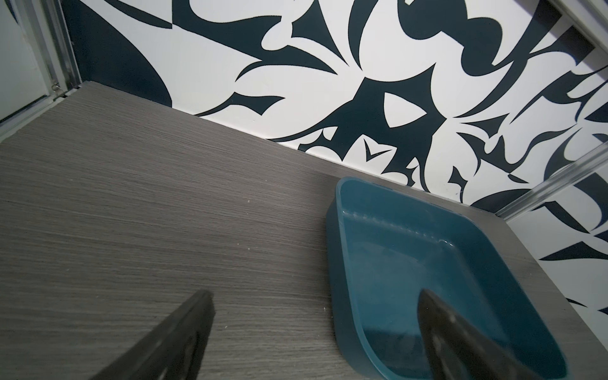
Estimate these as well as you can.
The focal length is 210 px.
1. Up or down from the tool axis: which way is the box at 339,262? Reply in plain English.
The gripper should go down.
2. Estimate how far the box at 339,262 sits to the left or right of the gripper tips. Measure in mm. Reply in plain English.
From here, 35 millimetres to the right.
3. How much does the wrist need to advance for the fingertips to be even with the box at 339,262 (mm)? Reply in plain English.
Approx. 121 millimetres.
